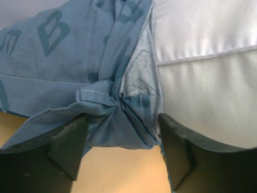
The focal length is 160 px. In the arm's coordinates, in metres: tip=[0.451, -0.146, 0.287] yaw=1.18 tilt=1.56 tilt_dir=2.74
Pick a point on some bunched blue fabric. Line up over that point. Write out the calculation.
Bunched blue fabric: pixel (116, 116)
Going straight down, the gripper lands at: (123, 115)
Gap right in the image ~ -0.008 m
Gap up in the image ~ -0.004 m
Image right, in the arm's axes = (cos(yaw), sin(yaw)) = (cos(1.18), sin(1.18)) = (0.381, 0.925)
Image up, in the arm's axes = (-sin(yaw), cos(yaw)) = (-0.925, 0.381)
Move = gap right * image right + gap up * image up = -0.008 * (0.381, 0.925) + (-0.004) * (-0.925, 0.381) = (0.001, -0.009) m
New position = tip + move = (0.451, -0.146) + (0.001, -0.009) = (0.452, -0.155) m
Distance to move = sqrt(0.001**2 + (-0.009)**2) = 0.009 m
Lined up already (within 0.02 m)? 0.009 < 0.02, so yes
